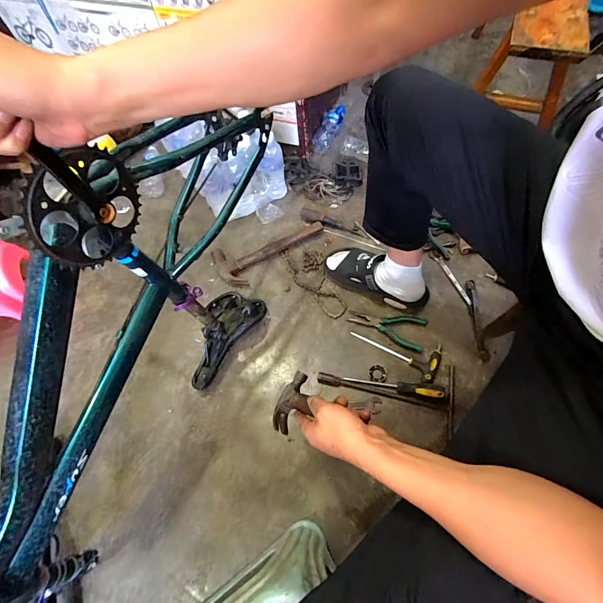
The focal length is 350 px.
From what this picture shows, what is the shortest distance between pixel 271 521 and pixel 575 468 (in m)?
0.524

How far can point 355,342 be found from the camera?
33.08 inches

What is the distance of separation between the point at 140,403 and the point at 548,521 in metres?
0.766

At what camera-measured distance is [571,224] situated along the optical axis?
1.030ft

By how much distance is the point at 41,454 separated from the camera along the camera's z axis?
1.562ft

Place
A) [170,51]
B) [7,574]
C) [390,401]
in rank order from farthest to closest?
[390,401], [7,574], [170,51]

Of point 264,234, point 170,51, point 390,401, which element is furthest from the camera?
point 264,234

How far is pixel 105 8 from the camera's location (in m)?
0.959

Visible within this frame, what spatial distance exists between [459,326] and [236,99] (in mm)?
740

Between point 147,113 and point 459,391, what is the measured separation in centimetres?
77.5

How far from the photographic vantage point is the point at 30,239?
0.354 metres

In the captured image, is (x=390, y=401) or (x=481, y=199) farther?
(x=390, y=401)

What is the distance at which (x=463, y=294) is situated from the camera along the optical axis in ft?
2.869

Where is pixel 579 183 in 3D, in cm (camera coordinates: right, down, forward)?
(24.3, -10.4, 29.0)

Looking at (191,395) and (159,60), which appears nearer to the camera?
(159,60)

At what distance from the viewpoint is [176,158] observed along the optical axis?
48.3 centimetres

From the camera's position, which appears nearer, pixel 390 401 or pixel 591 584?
pixel 591 584

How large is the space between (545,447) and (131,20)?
136.1 cm

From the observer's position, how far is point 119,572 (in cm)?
67.5

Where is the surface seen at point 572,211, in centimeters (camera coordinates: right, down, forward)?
(24.9, -8.4, 30.7)

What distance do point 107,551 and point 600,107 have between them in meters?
0.939

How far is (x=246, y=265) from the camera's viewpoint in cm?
94.5

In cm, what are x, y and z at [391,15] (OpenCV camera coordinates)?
(6.8, -21.6, 24.5)
